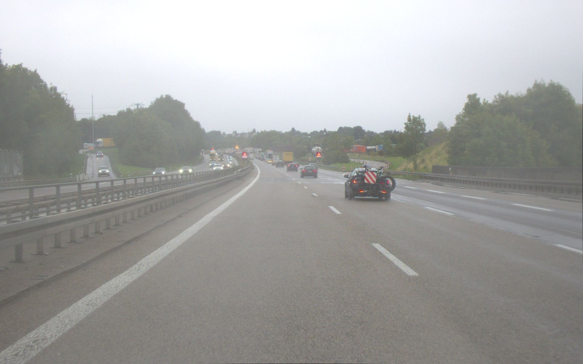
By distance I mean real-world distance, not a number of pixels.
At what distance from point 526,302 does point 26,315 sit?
5.81 m

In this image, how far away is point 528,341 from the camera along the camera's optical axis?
31.2 ft

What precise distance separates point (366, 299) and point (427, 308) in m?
1.06

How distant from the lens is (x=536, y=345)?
9.26m

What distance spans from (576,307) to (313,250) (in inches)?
323

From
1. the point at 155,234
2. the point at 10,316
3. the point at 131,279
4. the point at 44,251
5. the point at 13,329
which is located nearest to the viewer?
the point at 13,329

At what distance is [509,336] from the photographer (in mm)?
9739

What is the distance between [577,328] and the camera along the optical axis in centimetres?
1022

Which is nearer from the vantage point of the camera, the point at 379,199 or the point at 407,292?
the point at 407,292

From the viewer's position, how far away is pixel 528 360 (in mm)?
8578

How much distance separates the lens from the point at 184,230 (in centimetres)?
2569

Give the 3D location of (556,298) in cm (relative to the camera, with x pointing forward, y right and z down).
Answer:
(1270, 326, 147)

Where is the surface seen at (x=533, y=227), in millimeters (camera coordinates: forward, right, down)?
(27516, 6435, 1284)

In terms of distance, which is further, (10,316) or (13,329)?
(10,316)

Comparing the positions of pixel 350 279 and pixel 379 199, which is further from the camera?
pixel 379 199

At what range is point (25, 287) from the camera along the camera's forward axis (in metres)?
12.7

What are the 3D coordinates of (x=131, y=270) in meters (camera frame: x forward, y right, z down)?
(15.80, -2.40, 1.39)

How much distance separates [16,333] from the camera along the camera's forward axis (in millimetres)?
9640

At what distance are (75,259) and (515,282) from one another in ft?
22.8

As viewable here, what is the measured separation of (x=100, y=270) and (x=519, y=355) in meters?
8.27

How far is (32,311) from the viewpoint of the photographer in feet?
36.6

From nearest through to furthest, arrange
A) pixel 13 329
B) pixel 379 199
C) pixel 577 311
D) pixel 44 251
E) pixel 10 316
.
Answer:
1. pixel 13 329
2. pixel 10 316
3. pixel 577 311
4. pixel 44 251
5. pixel 379 199

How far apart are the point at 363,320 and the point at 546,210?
28633 mm
